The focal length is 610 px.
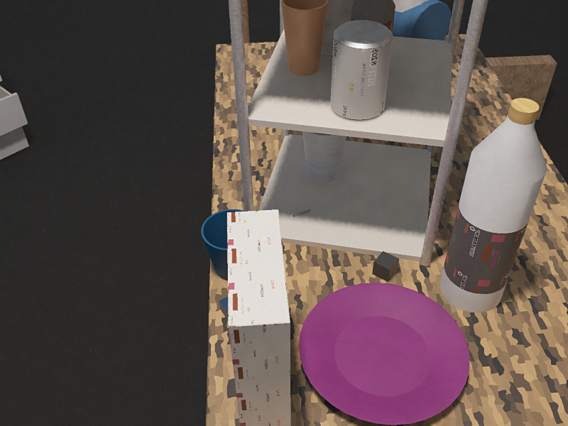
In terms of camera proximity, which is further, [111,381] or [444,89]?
[111,381]

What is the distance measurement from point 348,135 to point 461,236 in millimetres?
197

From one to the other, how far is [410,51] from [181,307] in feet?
4.047

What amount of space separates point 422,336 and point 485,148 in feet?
0.882

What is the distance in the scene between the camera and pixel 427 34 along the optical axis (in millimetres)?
1110

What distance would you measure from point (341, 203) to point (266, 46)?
1.942 feet

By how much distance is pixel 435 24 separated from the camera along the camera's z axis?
110.8 centimetres

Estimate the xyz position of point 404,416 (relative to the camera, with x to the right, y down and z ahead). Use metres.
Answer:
(0.142, 0.240, 0.722)

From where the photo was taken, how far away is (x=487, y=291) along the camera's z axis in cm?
82.6

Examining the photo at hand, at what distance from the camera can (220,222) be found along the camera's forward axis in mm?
908

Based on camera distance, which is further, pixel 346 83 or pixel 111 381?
pixel 111 381

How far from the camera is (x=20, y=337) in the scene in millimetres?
1848

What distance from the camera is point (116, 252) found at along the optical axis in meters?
2.109

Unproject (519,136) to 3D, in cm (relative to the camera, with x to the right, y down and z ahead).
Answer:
(26.5, -8.6, 68.7)

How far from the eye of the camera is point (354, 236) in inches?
37.66

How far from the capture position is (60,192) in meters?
2.348

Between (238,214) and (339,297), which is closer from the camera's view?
(238,214)
